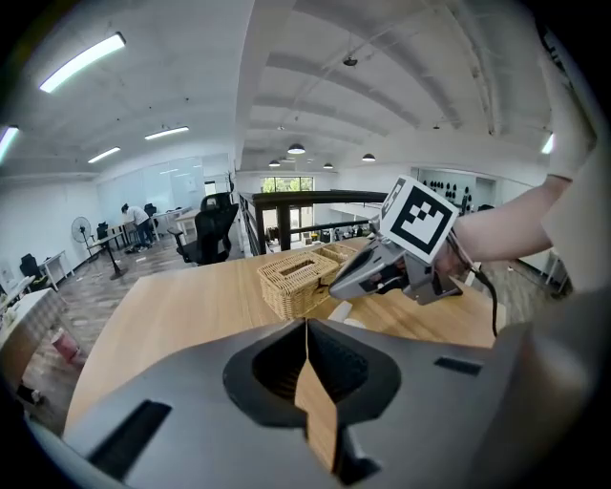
Seen from the camera, the spot at pixel <374, 227> lies at a depth of 19.9 centimeters.
Of the pair the spot at pixel <392, 251> and the spot at pixel <197, 162>, the one farther out is the spot at pixel <197, 162>.
In this image, the depth of the container at <356, 322> is roughly 31.5 centimeters.
As the crow flies, the container at <356, 322> to the spot at pixel <374, 227> is 24.4 centimeters.
Measured from the camera, the spot at pixel <246, 328> is 30.1 centimeters away.
The estimated depth of the spot at pixel <296, 148> from the camera is 376.7 centimeters.
Seen from the camera, the spot at pixel <298, 255> lies at a depth of 43.0 centimeters.
